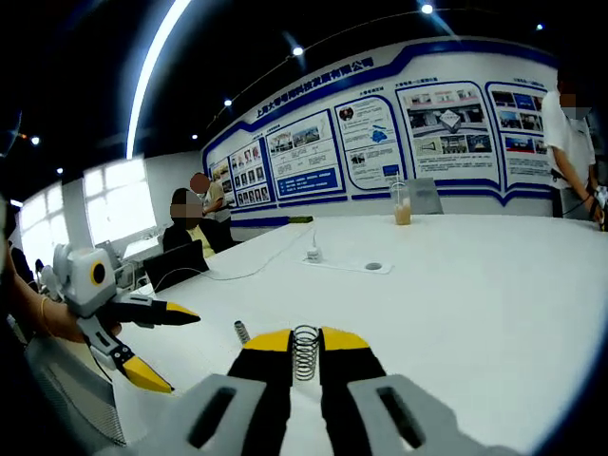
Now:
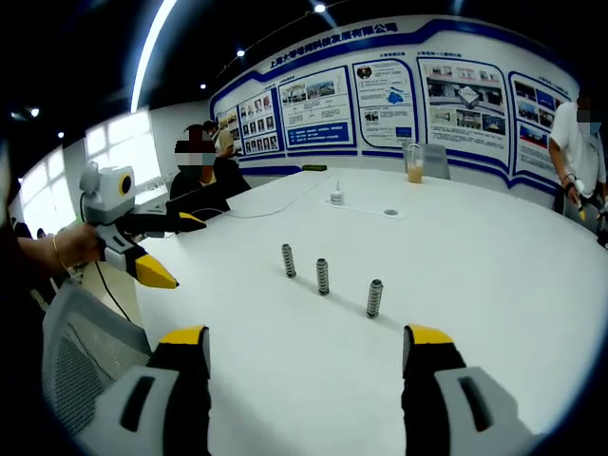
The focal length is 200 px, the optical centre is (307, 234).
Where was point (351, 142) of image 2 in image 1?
[340, 187]
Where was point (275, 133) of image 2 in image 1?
[265, 184]
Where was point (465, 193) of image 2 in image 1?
[458, 225]
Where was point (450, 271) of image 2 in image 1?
[440, 333]
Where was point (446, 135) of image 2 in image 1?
[433, 166]
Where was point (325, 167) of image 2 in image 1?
[311, 218]
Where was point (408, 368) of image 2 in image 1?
on the gripper
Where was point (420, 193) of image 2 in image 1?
[407, 236]
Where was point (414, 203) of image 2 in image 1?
[401, 250]
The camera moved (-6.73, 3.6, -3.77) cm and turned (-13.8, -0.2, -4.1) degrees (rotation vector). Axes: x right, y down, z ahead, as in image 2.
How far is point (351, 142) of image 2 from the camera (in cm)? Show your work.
Same point in image 1: (340, 187)
Lens distortion: too large to triangulate
Depth: about 221.8 cm
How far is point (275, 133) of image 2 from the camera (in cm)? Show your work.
Same point in image 1: (265, 184)
Lens distortion: too large to triangulate
Depth: about 290.3 cm
